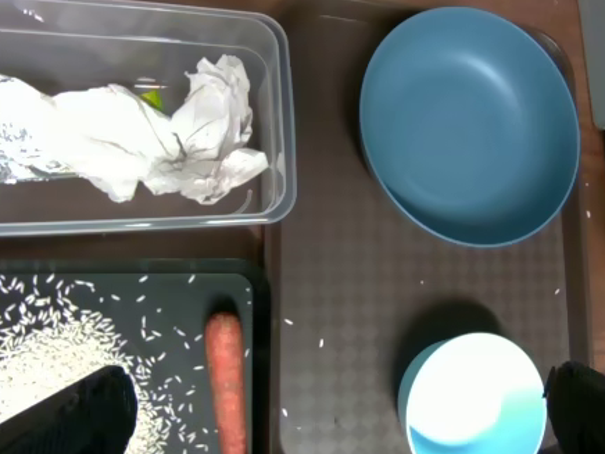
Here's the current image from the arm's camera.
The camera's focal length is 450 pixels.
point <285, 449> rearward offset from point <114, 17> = 7.1cm
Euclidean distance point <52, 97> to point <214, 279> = 16.9cm
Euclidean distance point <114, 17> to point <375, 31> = 22.7cm
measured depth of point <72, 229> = 31.1cm
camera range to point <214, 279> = 35.4cm
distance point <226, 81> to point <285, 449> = 27.9cm
